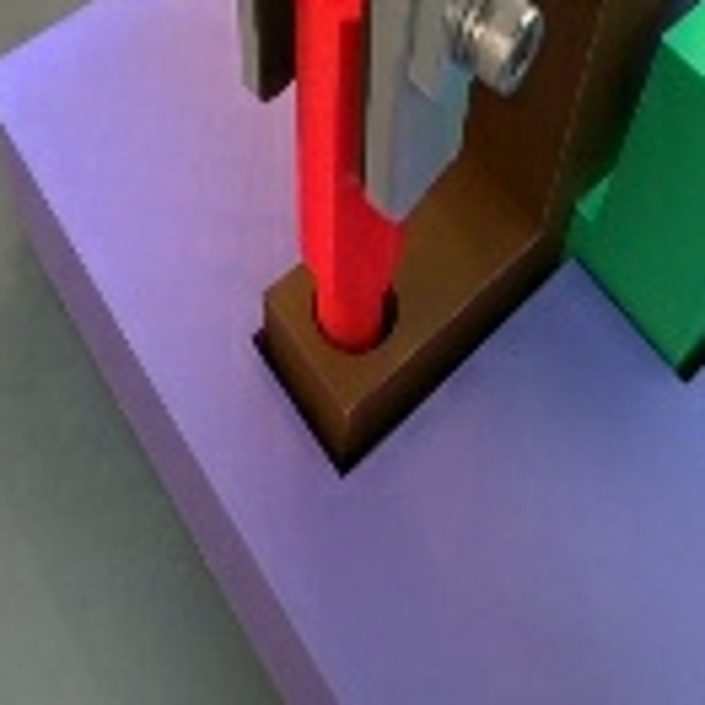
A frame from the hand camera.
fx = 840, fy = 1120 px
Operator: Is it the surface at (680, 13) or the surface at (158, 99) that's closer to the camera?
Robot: the surface at (680, 13)
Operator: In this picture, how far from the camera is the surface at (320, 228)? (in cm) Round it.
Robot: 18 centimetres
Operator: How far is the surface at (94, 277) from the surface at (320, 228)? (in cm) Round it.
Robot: 6 centimetres
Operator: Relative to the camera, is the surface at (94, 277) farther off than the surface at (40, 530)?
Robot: no
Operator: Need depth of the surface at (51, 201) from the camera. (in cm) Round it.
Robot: 21 centimetres
